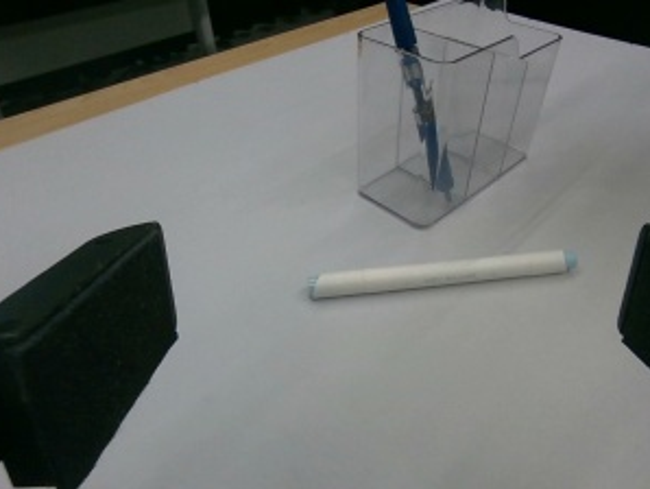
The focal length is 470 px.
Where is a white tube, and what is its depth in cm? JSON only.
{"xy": [459, 271], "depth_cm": 25.1}
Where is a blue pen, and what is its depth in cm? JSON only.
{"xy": [443, 167], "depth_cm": 26.4}
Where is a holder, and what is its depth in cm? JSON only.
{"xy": [483, 62], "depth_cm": 23.8}
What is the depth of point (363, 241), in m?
0.281
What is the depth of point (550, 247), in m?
0.277
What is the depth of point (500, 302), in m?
0.247
